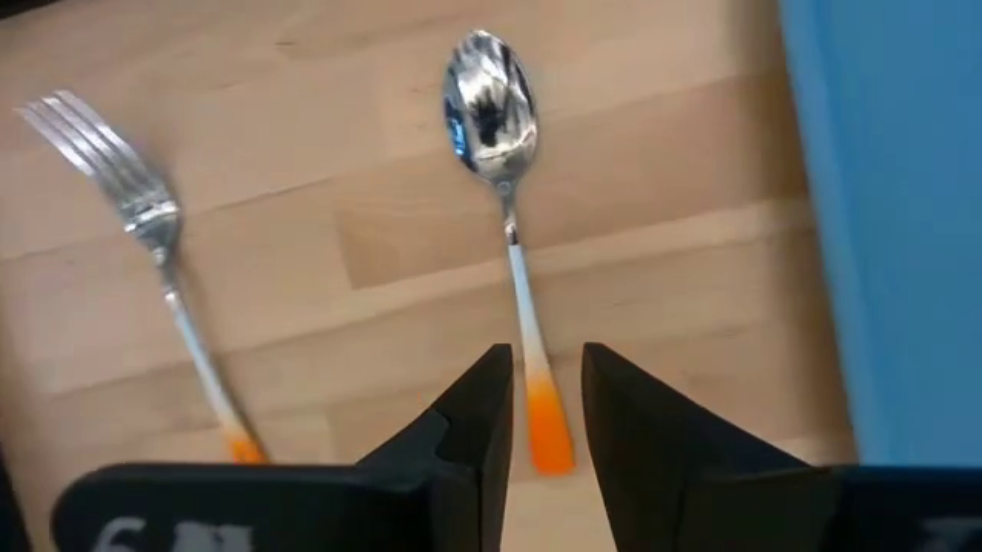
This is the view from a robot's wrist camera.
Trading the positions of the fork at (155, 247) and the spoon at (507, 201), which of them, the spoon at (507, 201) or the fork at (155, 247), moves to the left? The spoon
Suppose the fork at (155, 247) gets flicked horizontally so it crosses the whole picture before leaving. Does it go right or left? Right
